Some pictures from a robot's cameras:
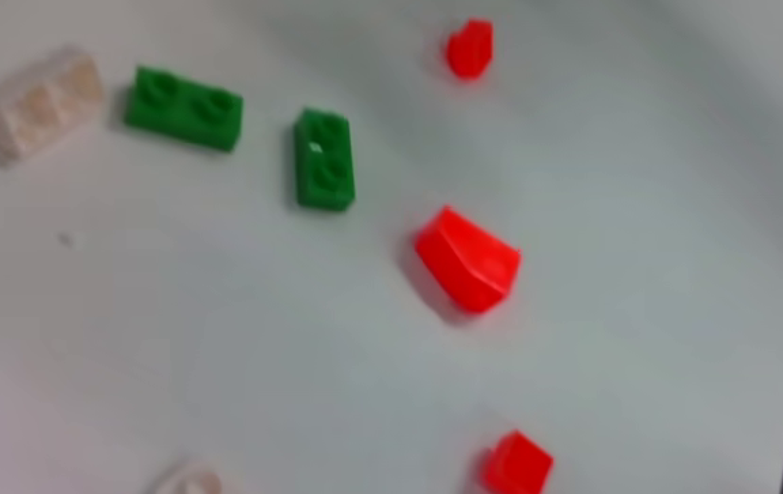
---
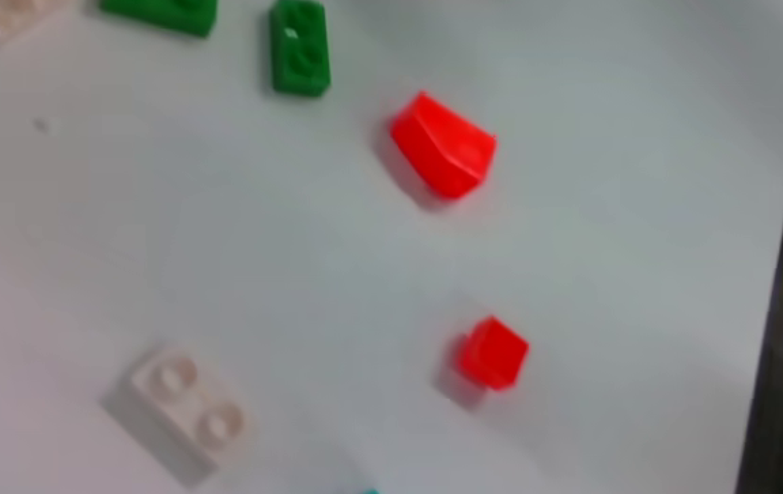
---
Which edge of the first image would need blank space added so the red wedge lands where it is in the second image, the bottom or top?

bottom

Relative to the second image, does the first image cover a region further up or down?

up

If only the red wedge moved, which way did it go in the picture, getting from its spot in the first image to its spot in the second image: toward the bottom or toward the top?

toward the top

